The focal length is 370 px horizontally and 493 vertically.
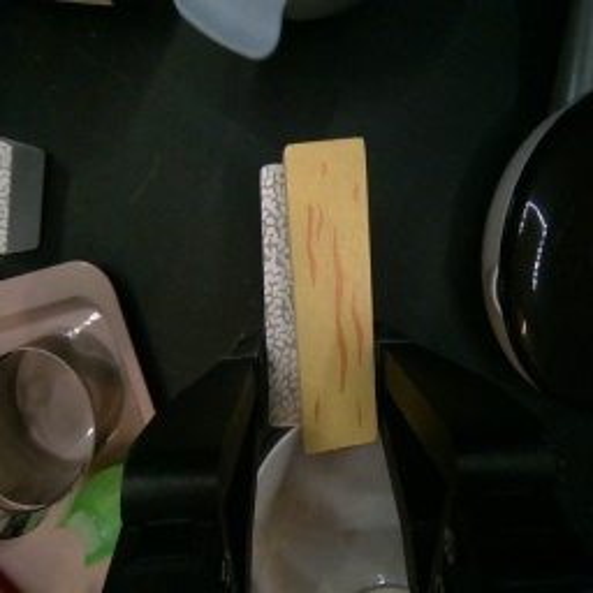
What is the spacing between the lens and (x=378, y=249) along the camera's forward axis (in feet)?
0.630

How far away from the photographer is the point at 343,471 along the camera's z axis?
0.199 meters

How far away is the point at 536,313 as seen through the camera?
0.508 feet

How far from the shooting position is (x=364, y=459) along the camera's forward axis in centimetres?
19.8

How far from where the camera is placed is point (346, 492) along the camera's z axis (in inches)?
7.90

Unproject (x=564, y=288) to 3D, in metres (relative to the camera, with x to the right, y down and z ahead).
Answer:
(0.113, -0.003, 0.152)

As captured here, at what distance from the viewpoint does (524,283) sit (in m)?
0.155

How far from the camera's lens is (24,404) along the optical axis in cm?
18.7

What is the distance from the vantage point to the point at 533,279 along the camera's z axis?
0.153m

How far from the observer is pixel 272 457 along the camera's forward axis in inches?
7.42
